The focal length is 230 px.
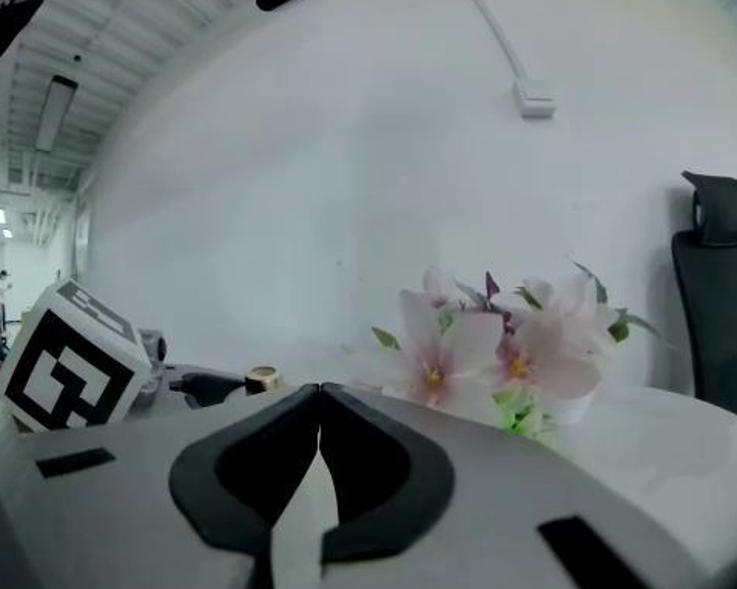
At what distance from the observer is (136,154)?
2.664 feet

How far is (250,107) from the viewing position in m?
0.573

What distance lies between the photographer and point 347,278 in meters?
0.548

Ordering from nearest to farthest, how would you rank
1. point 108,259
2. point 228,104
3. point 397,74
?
point 397,74
point 228,104
point 108,259

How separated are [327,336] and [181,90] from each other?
4.735ft

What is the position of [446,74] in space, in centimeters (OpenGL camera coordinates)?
(22.3, 53.0, -42.7)

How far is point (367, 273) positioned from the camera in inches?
21.03

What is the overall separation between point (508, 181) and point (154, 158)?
59.09 inches

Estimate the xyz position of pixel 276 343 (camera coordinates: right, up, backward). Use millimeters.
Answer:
(-255, -143, -619)

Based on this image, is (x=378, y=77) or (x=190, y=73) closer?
(x=378, y=77)

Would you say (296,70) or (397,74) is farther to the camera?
(296,70)

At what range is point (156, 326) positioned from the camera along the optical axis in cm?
81.2

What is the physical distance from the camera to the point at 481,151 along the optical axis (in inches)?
17.35

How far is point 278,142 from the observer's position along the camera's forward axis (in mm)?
560

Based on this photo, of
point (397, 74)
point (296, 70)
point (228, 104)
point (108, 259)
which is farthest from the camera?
point (108, 259)

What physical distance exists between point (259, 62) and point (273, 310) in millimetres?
926

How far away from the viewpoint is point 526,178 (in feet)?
1.392

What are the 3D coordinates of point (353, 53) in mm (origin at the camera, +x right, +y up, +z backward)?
(-7, 700, -469)

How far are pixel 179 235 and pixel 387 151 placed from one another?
0.845 meters

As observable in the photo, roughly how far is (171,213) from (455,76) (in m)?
1.128

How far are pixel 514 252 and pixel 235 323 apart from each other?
77.4 centimetres

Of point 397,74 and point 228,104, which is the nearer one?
point 397,74

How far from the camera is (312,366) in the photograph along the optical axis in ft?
1.947
